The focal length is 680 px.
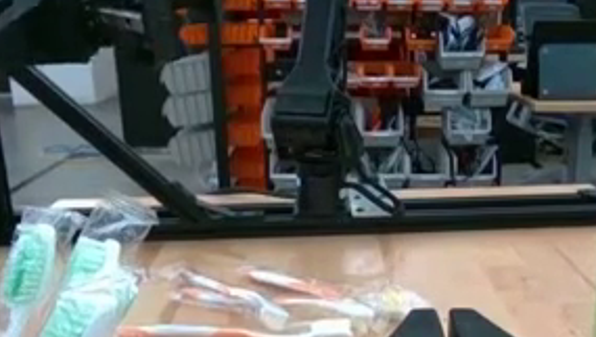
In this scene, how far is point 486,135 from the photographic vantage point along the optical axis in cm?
228.4

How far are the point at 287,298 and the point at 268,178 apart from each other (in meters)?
2.086

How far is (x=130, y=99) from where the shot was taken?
384.3 cm

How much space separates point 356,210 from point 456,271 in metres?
0.168

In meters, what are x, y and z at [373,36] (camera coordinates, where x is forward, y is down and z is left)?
(2.295, -0.438, -0.258)

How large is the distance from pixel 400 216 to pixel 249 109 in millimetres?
1966

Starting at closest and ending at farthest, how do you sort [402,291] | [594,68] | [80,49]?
[80,49] → [402,291] → [594,68]

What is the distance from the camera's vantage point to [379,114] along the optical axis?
2.392 metres

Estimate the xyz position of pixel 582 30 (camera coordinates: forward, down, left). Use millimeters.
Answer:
(2175, -455, -938)

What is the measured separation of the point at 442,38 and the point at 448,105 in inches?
8.66

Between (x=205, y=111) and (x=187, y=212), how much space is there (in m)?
2.069

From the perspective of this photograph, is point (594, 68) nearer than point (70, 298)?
No

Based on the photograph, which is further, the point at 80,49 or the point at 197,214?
the point at 197,214

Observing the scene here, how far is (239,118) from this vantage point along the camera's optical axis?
2710 millimetres

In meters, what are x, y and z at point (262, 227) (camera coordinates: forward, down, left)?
(0.752, 0.065, 0.037)

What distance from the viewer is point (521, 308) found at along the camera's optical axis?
54.3 cm

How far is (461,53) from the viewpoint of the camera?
2221mm

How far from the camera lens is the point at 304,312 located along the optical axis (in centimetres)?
55.8

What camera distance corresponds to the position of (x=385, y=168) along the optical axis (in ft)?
7.817

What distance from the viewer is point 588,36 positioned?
2.179 metres

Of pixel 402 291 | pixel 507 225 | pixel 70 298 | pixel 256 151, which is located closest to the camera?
pixel 70 298

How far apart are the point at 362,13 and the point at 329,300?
1841 mm

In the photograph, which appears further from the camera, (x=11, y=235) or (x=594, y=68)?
(x=594, y=68)
